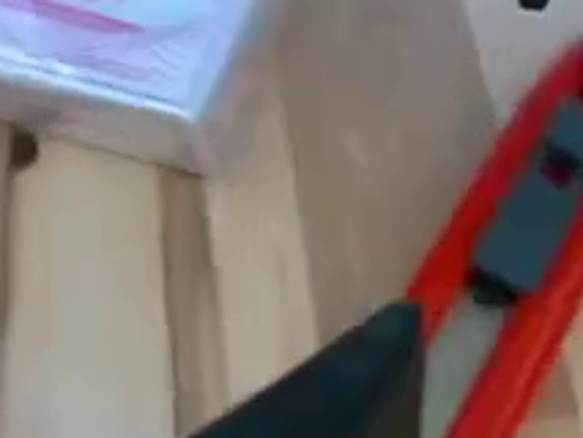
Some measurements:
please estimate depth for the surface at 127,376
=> Roughly 173 mm from the viewpoint.
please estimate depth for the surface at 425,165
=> Roughly 193 mm from the viewpoint.
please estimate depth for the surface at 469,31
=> Roughly 213 mm from the viewpoint.
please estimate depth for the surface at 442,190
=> Roughly 190 mm from the viewpoint.
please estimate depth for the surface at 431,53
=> Roughly 210 mm from the viewpoint.
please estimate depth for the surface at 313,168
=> Roughly 194 mm from the viewpoint.
